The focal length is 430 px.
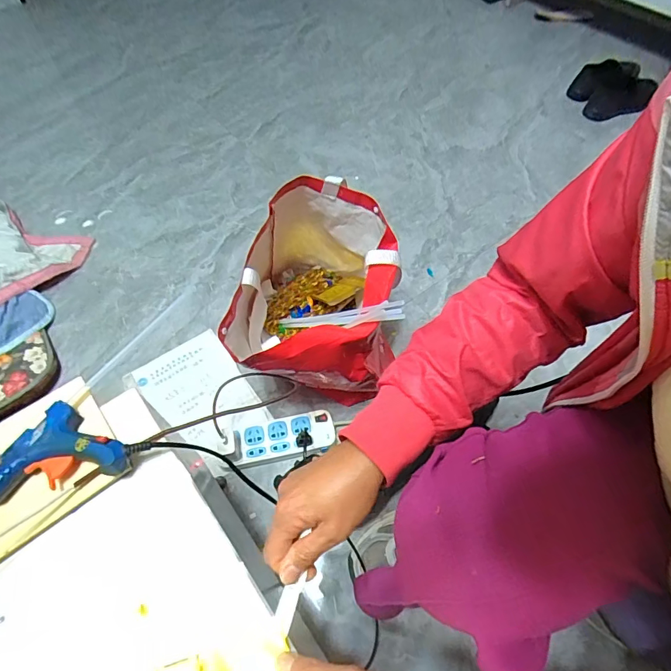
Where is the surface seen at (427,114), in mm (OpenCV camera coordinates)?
(265, -638, 1252)

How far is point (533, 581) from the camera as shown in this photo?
0.804 ft

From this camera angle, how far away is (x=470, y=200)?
42.26 inches

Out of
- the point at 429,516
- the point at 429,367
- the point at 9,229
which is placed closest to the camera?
the point at 429,516

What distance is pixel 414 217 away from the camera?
1053mm

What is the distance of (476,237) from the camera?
1.012 meters

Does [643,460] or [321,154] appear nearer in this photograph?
[643,460]

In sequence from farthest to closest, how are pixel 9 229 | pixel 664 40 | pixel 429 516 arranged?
pixel 664 40 → pixel 9 229 → pixel 429 516

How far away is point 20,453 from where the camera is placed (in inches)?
15.18

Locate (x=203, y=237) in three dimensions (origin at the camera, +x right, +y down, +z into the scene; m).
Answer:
(-0.311, -0.230, 1.021)

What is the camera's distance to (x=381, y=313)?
611 millimetres

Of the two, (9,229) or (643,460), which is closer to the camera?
(643,460)

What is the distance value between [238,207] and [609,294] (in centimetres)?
91.9

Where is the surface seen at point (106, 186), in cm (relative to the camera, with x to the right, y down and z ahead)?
(-59.3, -38.5, 112.3)

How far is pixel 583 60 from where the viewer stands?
1374mm

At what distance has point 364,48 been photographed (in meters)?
1.397

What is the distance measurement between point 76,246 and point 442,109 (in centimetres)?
105.1

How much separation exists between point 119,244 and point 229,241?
0.862ft

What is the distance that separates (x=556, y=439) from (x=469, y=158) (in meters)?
1.033

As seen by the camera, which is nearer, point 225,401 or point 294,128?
point 225,401

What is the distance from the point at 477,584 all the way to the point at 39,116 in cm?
158.8

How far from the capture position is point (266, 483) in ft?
2.428

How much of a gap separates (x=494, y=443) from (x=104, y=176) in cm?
121.7
